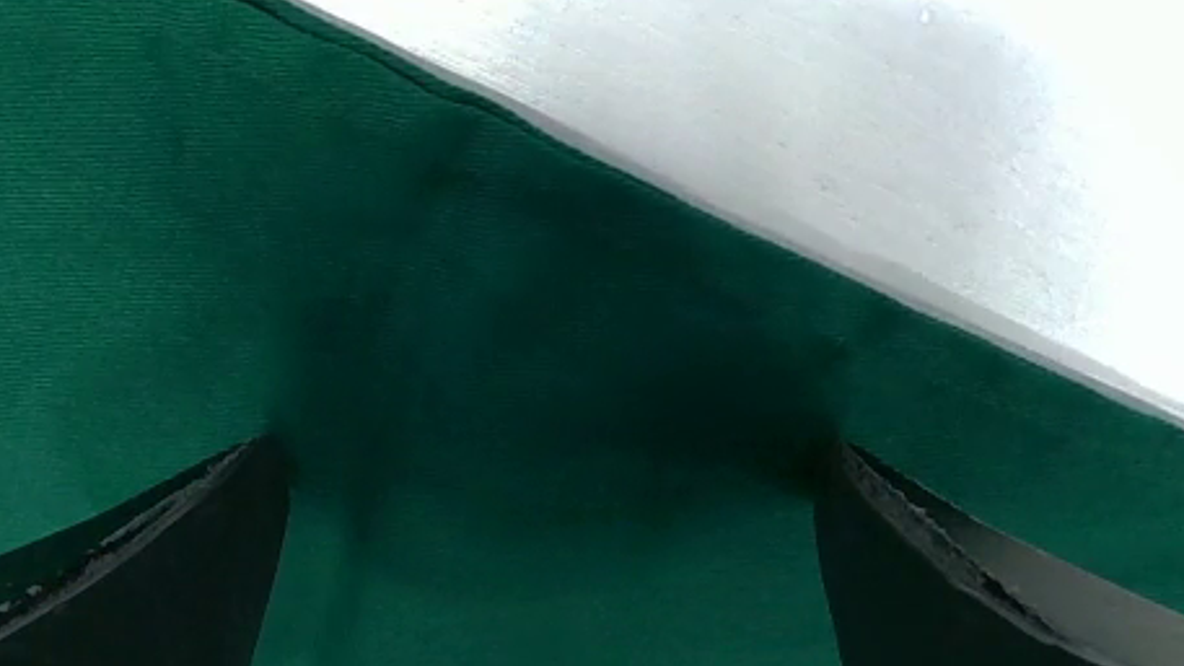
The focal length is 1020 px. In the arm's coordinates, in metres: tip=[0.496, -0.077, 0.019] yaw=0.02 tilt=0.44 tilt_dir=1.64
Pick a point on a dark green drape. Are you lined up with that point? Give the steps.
Dark green drape: pixel (110, 218)
Going straight down, the gripper lands at: (552, 456)
Error right in the picture ≈ -0.058 m
Error up in the picture ≈ 0.036 m
Picture right, in the arm's axes = (cos(yaw), sin(yaw)) = (cos(0.02), sin(0.02)) = (1.000, 0.020)
Picture up, in the arm's axes = (-sin(yaw), cos(yaw)) = (-0.020, 1.000)
Move = error right × picture right + error up × picture up = -0.058 × (1.000, 0.020) + 0.036 × (-0.020, 1.000) = (-0.059, 0.035) m
New position = tip + move = (0.496, -0.077) + (-0.059, 0.035) = (0.437, -0.042) m
Length of the move = √((-0.059)² + 0.035²) = 0.069 m
Lined up (within 0.02 m)? 0.069 ≥ 0.02, so no
